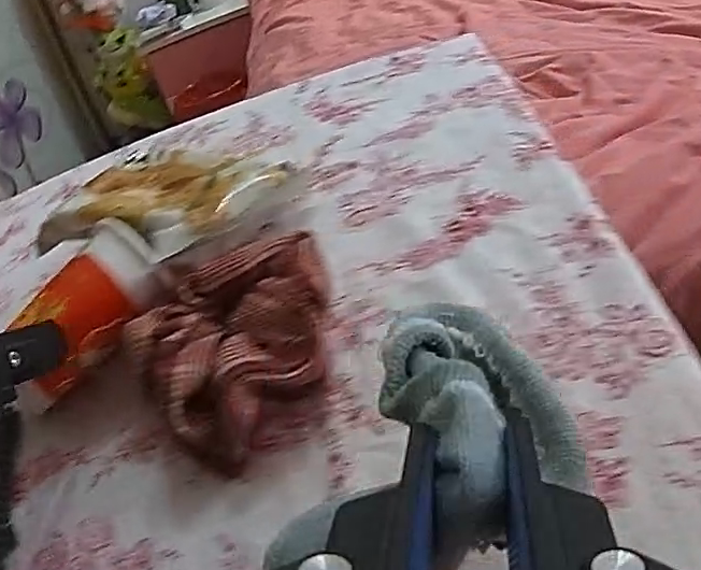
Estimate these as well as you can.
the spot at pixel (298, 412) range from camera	22.8 cm
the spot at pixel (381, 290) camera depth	26.3 cm
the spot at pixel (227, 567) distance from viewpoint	18.9 cm
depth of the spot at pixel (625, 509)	16.1 cm
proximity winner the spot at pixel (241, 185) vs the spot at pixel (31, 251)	the spot at pixel (241, 185)
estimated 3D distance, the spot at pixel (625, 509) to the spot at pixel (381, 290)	13.3 cm
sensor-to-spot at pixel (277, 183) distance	30.6 cm
